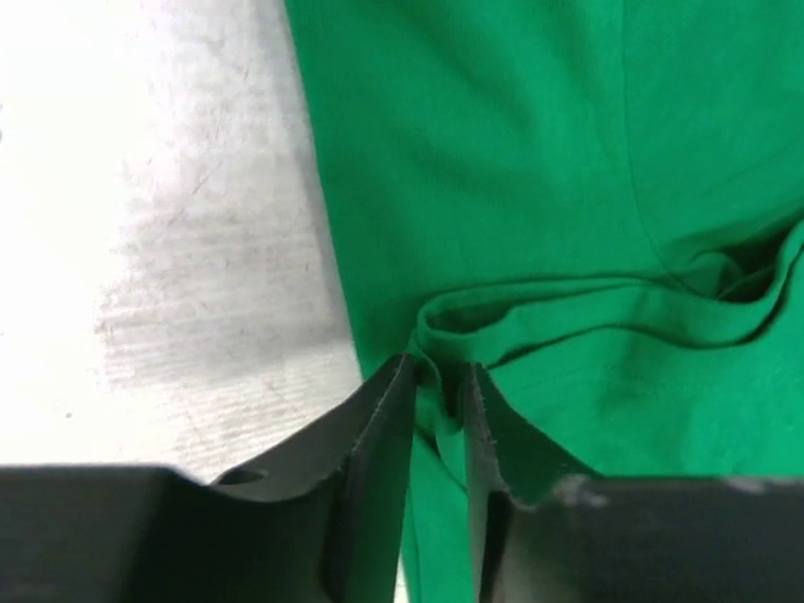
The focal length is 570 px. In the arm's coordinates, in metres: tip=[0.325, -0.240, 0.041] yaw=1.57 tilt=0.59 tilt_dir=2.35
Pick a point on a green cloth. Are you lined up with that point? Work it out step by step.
Green cloth: pixel (600, 167)
Where the gripper would land: (418, 347)
Offset right in the picture: about 0.058 m
Offset up in the picture: about 0.045 m
Picture right, in the arm's axes = (cos(yaw), sin(yaw)) = (cos(1.57), sin(1.57)) = (0.001, 1.000)
Picture up, in the arm's axes = (-sin(yaw), cos(yaw)) = (-1.000, 0.001)
Move = offset right * picture right + offset up * picture up = 0.058 * (0.001, 1.000) + 0.045 * (-1.000, 0.001) = (-0.045, 0.058) m
Goal = tip + move = (0.325, -0.240) + (-0.045, 0.058) = (0.280, -0.182) m
Length of the move = sqrt((-0.045)^2 + 0.058^2) = 0.073 m
Lined up (within 0.02 m)? 0.073 >= 0.02, so no
